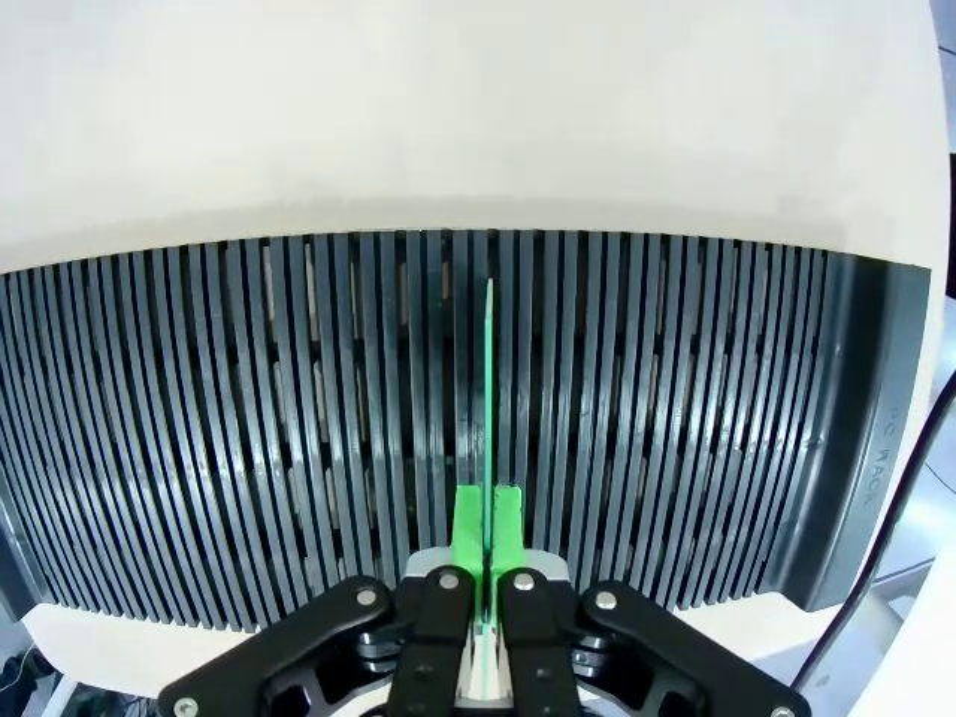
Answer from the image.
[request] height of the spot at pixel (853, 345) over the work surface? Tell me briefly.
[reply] Measured up from the work surface, the spot at pixel (853, 345) is at 2.9 centimeters.
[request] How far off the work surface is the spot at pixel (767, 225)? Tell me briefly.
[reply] Relative to the work surface, the height of the spot at pixel (767, 225) is 0.0 centimeters.
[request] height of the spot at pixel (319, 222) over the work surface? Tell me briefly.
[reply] Measured up from the work surface, the spot at pixel (319, 222) is at 0.0 centimeters.
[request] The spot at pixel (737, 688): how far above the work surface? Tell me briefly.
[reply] Relative to the work surface, the height of the spot at pixel (737, 688) is 15.8 centimeters.
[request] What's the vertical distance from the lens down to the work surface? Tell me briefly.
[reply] The camera is 20.6 centimeters above the work surface.
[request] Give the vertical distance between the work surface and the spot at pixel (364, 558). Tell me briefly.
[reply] Relative to the work surface, the height of the spot at pixel (364, 558) is 2.0 centimeters.
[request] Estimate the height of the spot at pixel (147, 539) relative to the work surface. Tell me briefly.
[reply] Measured up from the work surface, the spot at pixel (147, 539) is at 1.9 centimeters.
